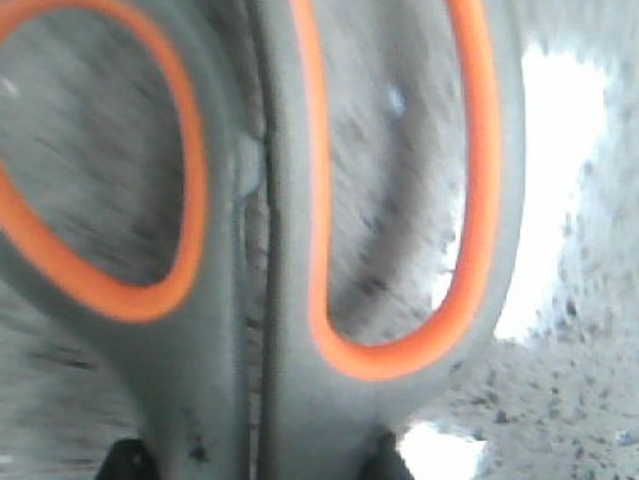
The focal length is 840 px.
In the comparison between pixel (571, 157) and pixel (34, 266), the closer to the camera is pixel (34, 266).
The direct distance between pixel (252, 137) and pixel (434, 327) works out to 3.5 centimetres.
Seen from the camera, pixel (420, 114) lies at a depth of 15.2 centimetres.
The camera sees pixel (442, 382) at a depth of 11.0 centimetres.
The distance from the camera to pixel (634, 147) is 15.3 centimetres.
